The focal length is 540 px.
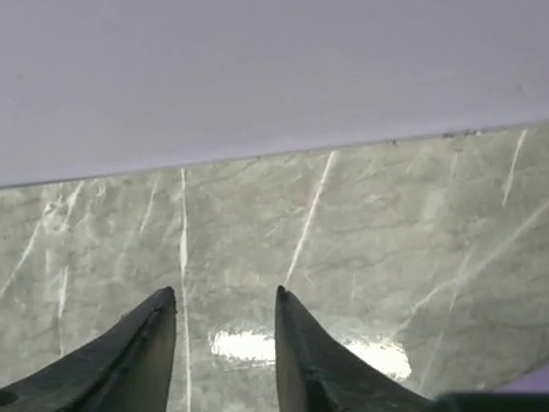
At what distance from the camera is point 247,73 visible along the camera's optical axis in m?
0.207

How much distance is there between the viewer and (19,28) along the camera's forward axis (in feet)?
0.603

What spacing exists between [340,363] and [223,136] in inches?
7.72

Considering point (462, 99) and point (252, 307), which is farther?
point (252, 307)

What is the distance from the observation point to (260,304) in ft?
0.855

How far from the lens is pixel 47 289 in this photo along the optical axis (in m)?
0.342

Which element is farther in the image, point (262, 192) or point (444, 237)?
point (262, 192)

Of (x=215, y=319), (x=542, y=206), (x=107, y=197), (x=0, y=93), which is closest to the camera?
(x=542, y=206)

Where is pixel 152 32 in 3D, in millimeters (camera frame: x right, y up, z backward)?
(-41, 58, -182)

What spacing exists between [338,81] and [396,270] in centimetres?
8.3

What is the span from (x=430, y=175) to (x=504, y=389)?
90 millimetres

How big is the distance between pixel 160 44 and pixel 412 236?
128mm

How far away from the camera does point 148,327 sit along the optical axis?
0.112m

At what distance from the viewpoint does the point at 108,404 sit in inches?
3.15

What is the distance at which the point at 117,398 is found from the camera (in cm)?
8.5

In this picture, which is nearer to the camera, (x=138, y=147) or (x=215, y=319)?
(x=215, y=319)

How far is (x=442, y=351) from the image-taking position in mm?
215

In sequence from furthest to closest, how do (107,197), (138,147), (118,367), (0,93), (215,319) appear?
(107,197)
(138,147)
(215,319)
(0,93)
(118,367)

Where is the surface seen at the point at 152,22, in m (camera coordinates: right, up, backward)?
(-0.040, 0.059, -0.176)

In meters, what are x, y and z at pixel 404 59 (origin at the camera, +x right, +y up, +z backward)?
(0.044, 0.050, -0.189)

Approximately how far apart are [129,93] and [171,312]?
0.389 feet

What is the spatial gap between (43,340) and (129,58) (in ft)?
0.708

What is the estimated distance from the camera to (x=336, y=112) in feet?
0.773
